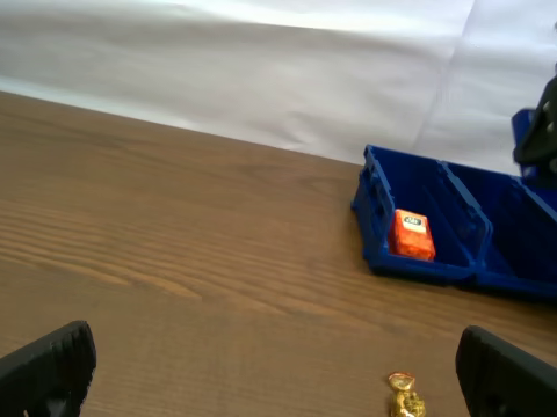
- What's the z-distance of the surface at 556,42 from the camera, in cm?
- Roughly 51.2 cm
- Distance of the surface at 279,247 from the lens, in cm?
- Roughly 40.1 cm
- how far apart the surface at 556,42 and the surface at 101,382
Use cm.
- Roughly 65.4 cm
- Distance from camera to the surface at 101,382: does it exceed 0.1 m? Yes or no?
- Yes
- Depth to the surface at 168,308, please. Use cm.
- Roughly 30.4 cm
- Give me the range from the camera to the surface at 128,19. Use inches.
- Roughly 21.2 in
